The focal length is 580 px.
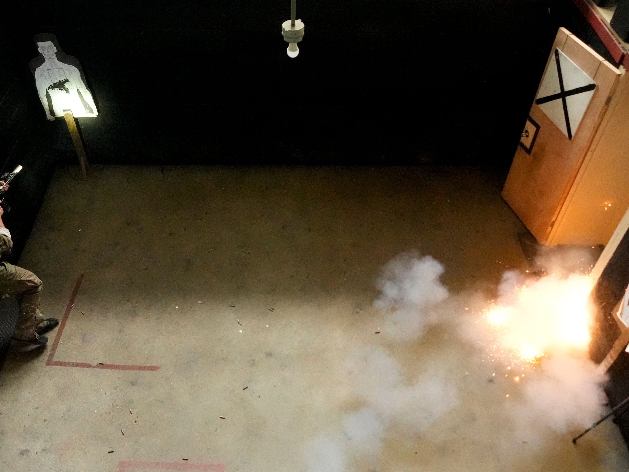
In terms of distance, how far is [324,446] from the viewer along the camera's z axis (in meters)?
4.94

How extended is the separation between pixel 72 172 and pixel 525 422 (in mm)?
5889

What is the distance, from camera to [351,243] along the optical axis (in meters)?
6.59

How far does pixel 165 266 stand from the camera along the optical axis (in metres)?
6.37

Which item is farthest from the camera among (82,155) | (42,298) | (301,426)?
(82,155)

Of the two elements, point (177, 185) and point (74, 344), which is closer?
point (74, 344)

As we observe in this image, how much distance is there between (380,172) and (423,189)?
610mm

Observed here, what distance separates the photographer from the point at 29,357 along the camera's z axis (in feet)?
18.4

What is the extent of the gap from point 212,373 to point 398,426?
177 centimetres

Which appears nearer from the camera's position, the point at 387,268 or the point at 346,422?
the point at 346,422

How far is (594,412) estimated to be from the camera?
16.6 feet

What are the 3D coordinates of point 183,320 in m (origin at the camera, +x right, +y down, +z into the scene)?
(-1.30, 0.84, 5.89)

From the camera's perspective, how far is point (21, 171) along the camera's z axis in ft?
21.2

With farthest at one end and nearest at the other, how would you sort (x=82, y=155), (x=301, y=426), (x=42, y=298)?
(x=82, y=155), (x=42, y=298), (x=301, y=426)

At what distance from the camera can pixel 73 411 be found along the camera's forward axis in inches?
206

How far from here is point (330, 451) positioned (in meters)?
4.90

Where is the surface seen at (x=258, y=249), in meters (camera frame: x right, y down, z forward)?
(-0.62, 0.15, 6.54)

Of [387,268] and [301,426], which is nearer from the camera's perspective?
[301,426]

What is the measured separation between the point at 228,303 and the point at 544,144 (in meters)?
3.74

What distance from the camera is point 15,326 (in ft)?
18.6

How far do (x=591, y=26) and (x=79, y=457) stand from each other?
19.8 feet

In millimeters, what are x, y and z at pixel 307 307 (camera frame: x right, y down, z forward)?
(-71, 733, 5975)

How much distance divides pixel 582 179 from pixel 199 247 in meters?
4.11
